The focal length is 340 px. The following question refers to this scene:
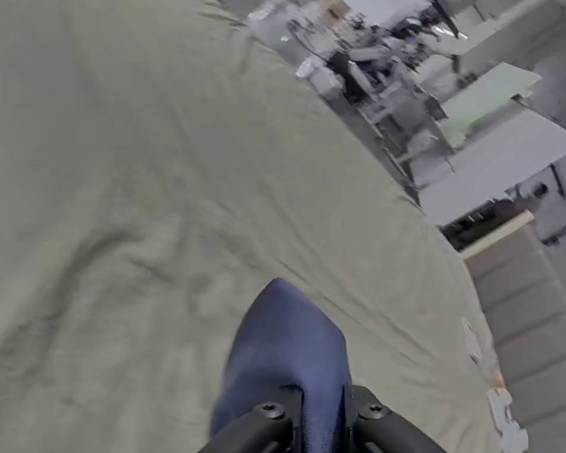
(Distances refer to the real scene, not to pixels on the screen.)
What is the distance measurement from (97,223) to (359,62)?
13.805ft

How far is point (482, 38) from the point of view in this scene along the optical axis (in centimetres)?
464.2

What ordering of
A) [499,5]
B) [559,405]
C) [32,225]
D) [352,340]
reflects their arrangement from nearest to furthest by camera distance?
[32,225] < [352,340] < [559,405] < [499,5]

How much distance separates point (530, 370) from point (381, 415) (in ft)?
3.777

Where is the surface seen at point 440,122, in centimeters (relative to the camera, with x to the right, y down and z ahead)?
(198.8, -136.8, 389.5)

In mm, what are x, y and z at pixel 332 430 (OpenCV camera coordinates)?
(13, 58, 84)

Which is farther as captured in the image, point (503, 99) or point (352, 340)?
point (503, 99)

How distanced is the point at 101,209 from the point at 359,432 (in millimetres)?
273

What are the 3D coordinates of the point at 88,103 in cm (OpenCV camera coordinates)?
(-21.1, -13.2, 31.6)

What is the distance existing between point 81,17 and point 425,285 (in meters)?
0.890

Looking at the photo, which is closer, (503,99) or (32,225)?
(32,225)

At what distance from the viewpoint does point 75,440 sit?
160mm

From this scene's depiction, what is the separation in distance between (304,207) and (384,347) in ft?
0.851

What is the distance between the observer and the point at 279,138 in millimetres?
620

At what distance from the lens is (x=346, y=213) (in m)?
0.662

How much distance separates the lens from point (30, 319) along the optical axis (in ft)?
0.598

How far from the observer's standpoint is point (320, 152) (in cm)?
74.0

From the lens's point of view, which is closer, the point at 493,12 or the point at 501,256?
the point at 501,256

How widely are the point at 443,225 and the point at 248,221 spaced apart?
2920 millimetres

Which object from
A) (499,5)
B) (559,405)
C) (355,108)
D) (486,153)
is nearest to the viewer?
(559,405)

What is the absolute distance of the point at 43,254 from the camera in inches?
8.35

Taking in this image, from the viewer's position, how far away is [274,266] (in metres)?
0.407

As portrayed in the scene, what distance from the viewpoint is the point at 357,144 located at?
1.045 metres
